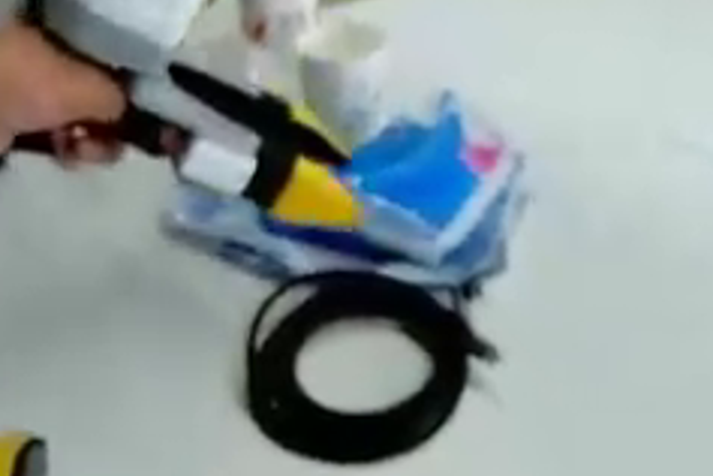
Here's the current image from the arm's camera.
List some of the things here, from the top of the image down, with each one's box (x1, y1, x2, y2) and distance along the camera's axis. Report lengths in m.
1. white paper cup: [298, 15, 388, 148], 0.437 m
2. blue plastic package: [165, 93, 526, 286], 0.380 m
3. black coiled cable: [247, 271, 496, 464], 0.323 m

